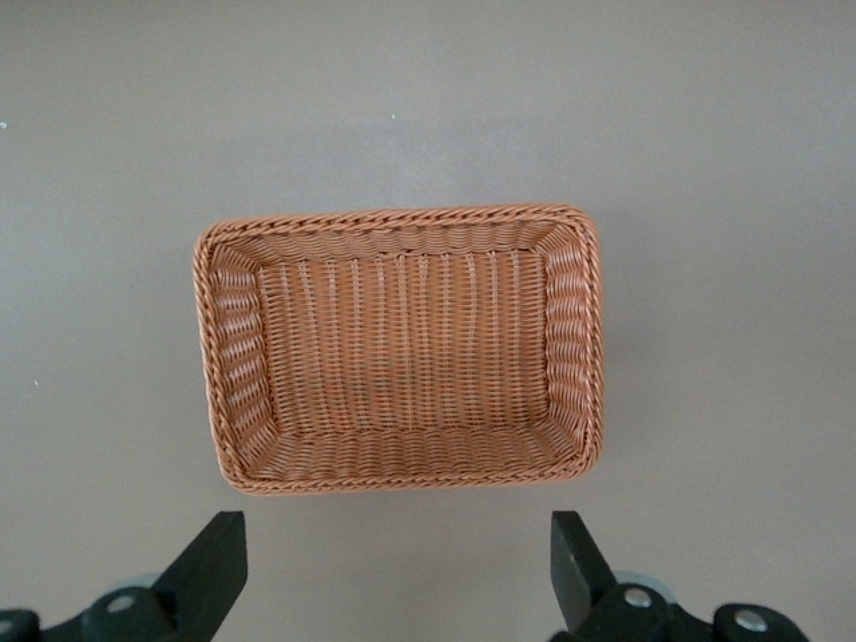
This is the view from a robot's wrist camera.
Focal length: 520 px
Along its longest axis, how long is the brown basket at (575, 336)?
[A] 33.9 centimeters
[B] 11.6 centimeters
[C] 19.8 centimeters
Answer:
A
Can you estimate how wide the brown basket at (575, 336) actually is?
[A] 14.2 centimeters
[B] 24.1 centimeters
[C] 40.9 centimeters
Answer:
B
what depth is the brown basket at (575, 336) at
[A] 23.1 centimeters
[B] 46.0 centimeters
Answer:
B
